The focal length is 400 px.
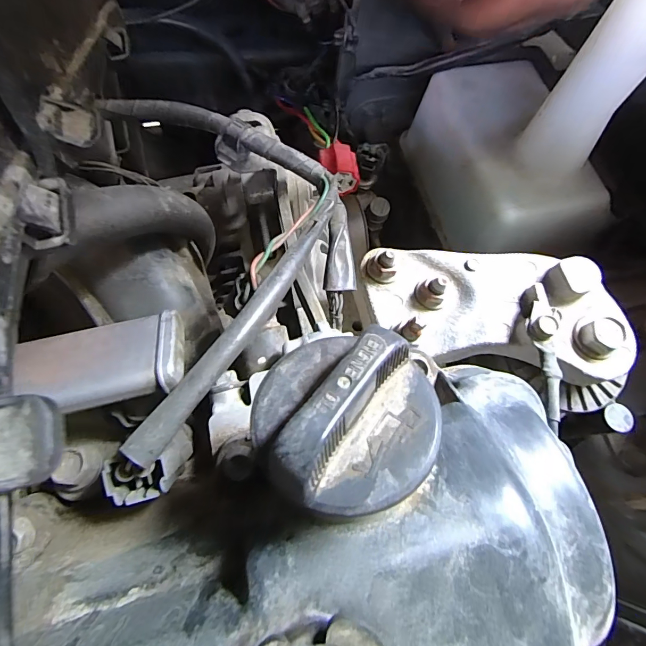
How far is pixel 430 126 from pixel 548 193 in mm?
115

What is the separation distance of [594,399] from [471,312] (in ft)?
0.290

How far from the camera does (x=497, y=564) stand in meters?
0.101

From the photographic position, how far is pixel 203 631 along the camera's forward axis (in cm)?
9.5

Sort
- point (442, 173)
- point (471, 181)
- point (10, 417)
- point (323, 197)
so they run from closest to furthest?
point (10, 417) < point (323, 197) < point (471, 181) < point (442, 173)

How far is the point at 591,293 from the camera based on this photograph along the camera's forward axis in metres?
0.207

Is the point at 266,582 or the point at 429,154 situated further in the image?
the point at 429,154

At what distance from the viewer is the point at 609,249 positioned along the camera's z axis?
338 millimetres

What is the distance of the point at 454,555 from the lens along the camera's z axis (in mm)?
102

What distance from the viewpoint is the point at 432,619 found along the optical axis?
97 mm

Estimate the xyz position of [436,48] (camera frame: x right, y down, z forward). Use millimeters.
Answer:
(99, -239, 347)

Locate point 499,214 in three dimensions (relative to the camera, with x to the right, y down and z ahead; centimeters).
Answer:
(12.5, -7.7, 28.3)

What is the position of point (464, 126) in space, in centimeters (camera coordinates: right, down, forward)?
(11.0, -15.2, 30.9)

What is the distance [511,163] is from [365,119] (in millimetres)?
196

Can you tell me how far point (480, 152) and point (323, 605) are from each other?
1.012 ft

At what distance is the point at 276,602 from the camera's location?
0.097m

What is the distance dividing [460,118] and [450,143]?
0.061 ft

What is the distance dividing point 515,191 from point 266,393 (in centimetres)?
26.9

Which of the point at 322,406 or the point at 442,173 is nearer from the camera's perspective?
the point at 322,406

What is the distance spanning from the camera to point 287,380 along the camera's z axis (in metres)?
0.107

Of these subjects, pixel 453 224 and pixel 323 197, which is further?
pixel 453 224

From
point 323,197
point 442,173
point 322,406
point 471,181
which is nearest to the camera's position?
point 322,406

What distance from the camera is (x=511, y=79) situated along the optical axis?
0.326 m
